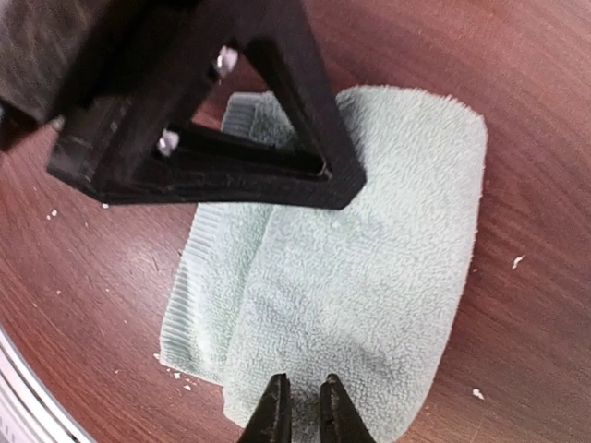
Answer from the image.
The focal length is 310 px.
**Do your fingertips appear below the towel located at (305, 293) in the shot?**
yes

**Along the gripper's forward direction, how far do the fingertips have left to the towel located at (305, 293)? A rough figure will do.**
about 1 in

